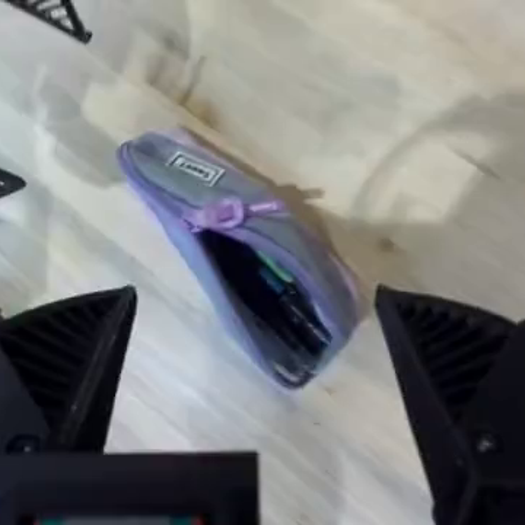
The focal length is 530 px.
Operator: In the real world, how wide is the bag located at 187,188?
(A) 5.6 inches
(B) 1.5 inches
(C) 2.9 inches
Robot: (C) 2.9 inches
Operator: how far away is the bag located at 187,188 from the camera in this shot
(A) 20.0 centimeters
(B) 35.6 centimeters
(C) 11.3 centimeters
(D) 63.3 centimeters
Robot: (B) 35.6 centimeters
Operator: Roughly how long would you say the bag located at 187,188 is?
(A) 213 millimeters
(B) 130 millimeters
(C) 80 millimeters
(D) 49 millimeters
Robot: (A) 213 millimeters
